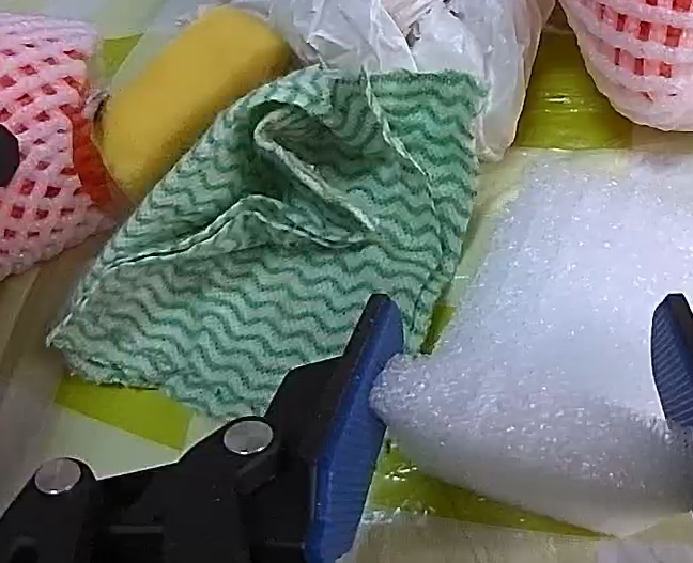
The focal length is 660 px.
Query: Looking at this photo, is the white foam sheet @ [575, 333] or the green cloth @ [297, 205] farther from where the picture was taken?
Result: green cloth
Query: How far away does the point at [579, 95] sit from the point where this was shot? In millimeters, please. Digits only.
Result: 200
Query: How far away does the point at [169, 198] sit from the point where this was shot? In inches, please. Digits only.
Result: 6.8
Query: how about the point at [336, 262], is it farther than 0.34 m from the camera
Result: no
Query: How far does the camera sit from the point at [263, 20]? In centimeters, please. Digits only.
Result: 18.8
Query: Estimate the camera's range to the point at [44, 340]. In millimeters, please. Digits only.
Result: 218
